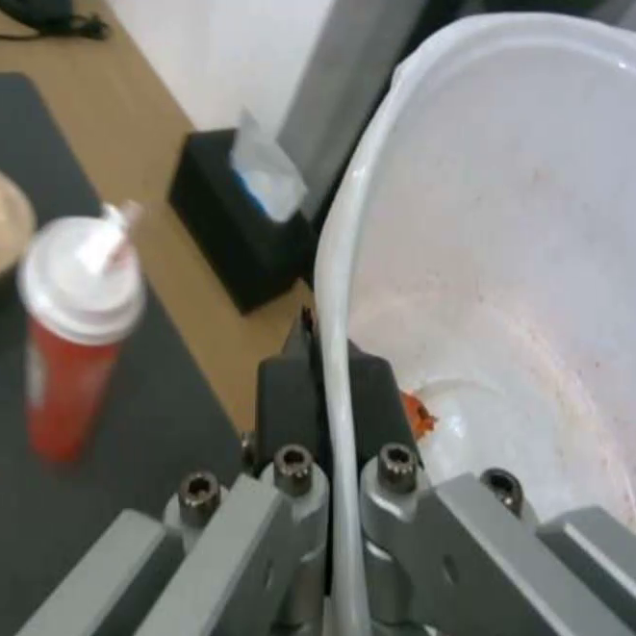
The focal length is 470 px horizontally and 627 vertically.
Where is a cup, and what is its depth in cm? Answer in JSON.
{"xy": [81, 282], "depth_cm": 34.3}
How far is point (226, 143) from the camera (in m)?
0.716
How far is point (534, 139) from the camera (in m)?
0.179
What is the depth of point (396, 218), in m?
0.183
